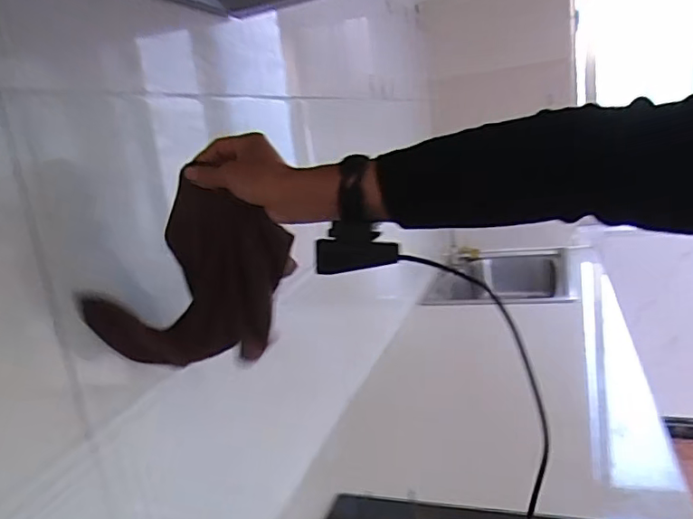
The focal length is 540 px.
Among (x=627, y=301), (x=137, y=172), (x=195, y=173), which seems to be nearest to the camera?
(x=195, y=173)

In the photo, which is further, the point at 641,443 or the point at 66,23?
the point at 641,443

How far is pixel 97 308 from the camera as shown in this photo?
0.488m

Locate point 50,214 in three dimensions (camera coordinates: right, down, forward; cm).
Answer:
(-24.9, -3.8, 45.2)

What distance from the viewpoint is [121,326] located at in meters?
0.501

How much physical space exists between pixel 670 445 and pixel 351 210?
6.522 feet

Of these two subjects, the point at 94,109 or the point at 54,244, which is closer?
the point at 54,244

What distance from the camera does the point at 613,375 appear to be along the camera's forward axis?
193.0cm

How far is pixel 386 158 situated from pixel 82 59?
333 mm

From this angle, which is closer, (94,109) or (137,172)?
(94,109)

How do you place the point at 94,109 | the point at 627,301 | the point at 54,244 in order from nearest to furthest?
the point at 54,244 < the point at 94,109 < the point at 627,301

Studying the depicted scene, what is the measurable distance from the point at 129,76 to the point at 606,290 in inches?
65.19

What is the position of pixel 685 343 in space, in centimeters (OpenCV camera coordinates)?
(116.4, 28.8, 184.7)

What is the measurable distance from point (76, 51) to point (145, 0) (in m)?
0.103

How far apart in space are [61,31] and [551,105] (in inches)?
76.51

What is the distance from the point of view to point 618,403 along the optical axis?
6.418ft

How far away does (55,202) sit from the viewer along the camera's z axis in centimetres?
45.9

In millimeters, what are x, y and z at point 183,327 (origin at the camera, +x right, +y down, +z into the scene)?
(-161, 67, 529)

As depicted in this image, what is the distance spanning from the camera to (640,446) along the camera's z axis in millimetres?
1963

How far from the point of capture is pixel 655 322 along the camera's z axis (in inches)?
72.00

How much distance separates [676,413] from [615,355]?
29.8cm

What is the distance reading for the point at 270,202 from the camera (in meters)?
0.465

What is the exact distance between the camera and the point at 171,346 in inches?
20.67
